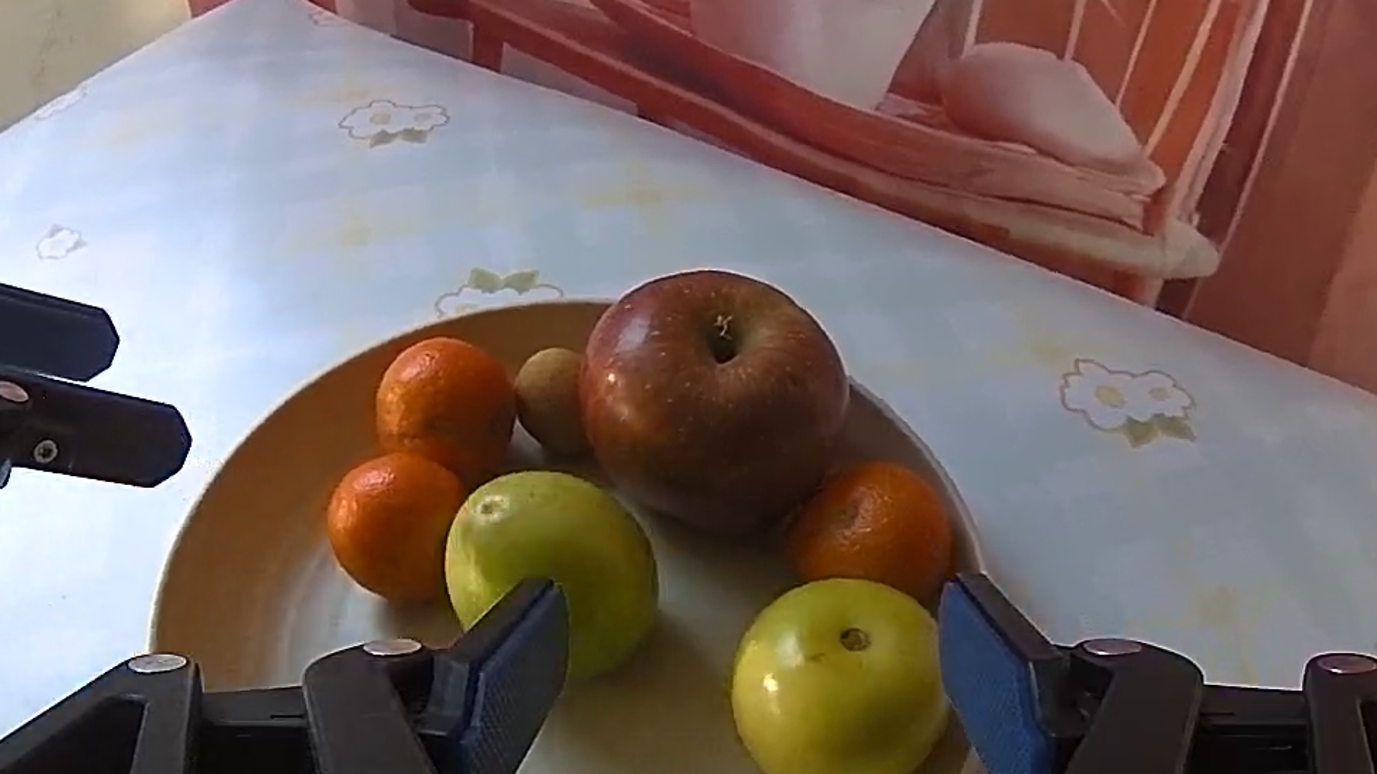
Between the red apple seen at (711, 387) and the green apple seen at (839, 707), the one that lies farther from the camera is the red apple.
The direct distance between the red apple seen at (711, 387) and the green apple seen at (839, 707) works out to 3 inches.
